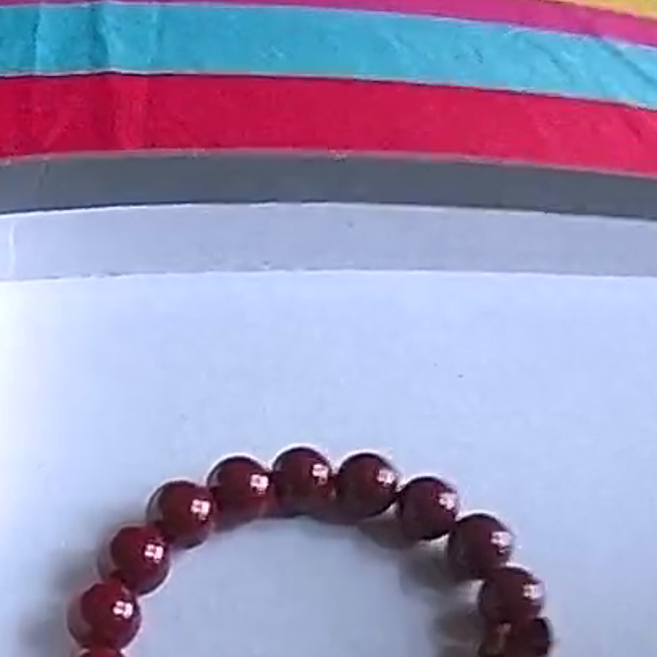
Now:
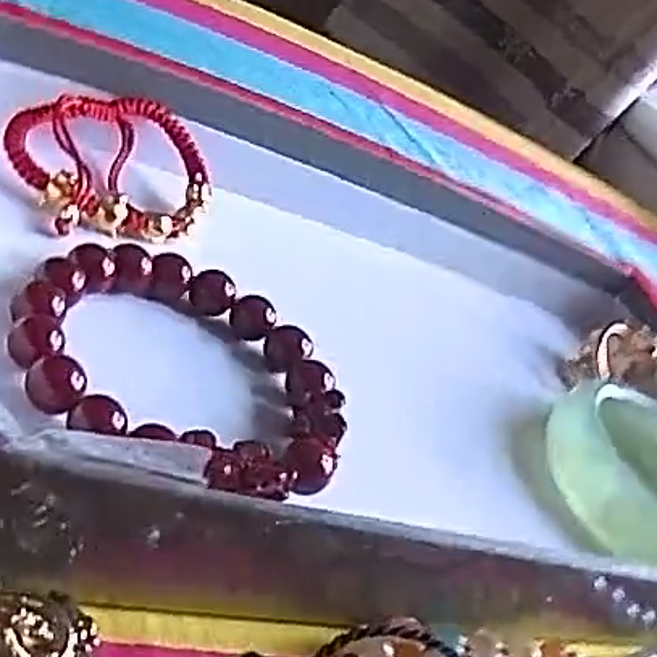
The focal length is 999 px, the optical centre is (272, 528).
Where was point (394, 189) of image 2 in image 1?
[616, 204]
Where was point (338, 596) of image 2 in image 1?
out of view
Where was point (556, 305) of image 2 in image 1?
out of view
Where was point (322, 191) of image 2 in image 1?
[520, 236]
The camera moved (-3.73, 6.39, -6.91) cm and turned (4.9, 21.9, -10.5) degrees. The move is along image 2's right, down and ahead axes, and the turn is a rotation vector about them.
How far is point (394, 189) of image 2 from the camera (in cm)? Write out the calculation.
Match in image 1: (616, 204)
Lens distortion: too large to triangulate
Depth ≈ 32.6 cm
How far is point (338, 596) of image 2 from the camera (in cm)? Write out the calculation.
Match in image 1: out of view, so can't triangulate
Depth ≈ 19.0 cm
